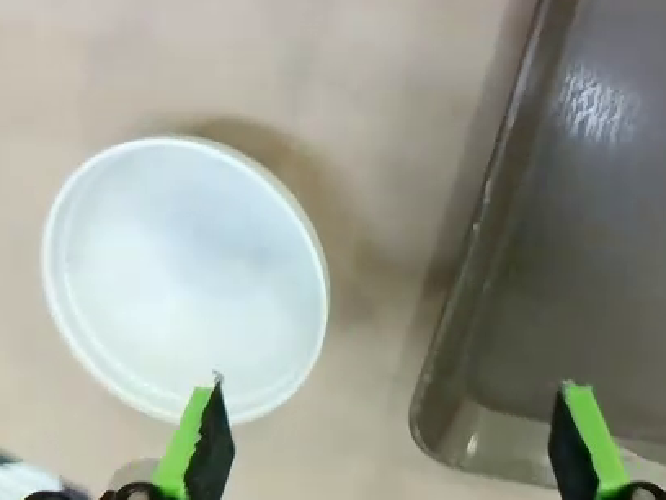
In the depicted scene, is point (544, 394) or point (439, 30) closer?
point (439, 30)

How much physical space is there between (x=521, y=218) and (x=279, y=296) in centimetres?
10.7

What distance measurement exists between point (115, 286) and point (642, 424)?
259 millimetres

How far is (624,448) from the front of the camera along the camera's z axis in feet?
0.83

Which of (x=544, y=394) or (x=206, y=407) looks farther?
(x=544, y=394)

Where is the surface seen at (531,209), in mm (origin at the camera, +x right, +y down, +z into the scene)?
(78, -16, 223)

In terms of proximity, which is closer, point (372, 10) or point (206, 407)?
point (206, 407)

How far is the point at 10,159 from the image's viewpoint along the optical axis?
256 millimetres

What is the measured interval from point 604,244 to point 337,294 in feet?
0.38

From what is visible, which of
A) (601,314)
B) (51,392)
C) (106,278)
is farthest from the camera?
(51,392)

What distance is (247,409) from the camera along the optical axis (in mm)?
225

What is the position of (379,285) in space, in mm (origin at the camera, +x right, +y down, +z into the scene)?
(19, 15, 248)

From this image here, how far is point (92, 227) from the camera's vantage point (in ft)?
0.77

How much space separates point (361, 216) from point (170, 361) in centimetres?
11.1

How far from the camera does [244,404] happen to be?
0.758 feet

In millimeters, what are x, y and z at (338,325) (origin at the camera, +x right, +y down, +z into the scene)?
(2, 33, 257)

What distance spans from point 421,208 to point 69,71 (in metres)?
0.17

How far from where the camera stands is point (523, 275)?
9.18 inches

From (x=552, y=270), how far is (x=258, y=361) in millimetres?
133

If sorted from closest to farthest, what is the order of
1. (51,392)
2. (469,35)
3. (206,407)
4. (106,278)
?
(206,407) < (469,35) < (106,278) < (51,392)

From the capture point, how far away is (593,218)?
8.65 inches

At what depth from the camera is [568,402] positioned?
12.0 centimetres

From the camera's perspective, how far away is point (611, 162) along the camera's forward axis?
8.30 inches
